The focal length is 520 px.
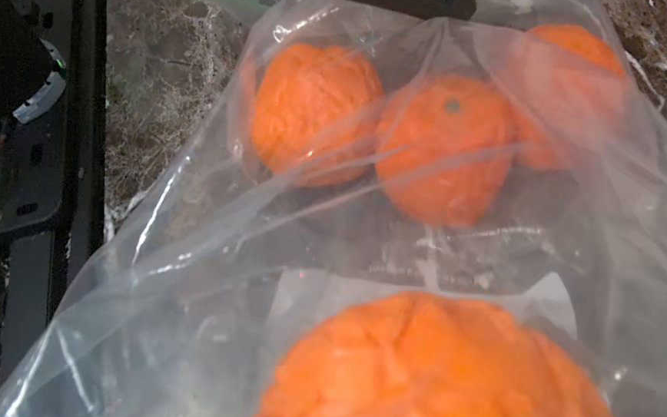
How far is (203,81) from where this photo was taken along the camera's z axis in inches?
14.19

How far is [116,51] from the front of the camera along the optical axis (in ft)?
1.26

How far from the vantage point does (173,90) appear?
1.182 feet

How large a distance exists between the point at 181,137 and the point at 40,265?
9.6cm

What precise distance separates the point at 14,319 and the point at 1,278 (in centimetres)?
3.1

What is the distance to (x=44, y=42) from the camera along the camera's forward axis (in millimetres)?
367

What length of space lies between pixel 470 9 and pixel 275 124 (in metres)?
0.11

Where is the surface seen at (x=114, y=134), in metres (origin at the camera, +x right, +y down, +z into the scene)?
(-0.129, -0.044, 0.349)

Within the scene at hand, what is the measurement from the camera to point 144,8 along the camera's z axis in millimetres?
405

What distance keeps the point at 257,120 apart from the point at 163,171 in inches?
3.04

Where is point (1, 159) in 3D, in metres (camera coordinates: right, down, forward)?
(-0.184, -0.028, 0.337)

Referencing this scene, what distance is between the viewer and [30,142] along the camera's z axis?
13.42 inches

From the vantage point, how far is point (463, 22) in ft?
0.83

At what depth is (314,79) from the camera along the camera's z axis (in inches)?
10.14

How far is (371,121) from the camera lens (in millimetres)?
246

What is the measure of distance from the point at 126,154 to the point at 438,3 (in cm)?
20.8

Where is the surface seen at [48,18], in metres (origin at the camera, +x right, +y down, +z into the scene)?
(-0.191, -0.125, 0.398)
